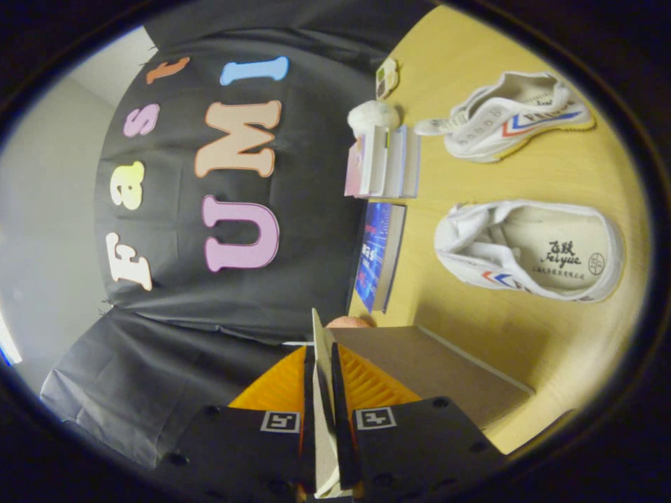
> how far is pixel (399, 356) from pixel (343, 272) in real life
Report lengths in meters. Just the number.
0.670
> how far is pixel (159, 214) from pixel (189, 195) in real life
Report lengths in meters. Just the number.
0.180
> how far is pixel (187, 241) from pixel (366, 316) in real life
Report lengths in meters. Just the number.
0.752
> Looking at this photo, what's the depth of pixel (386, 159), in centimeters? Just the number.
40.9
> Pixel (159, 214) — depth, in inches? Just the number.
29.2
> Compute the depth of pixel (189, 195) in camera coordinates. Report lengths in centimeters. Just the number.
74.1
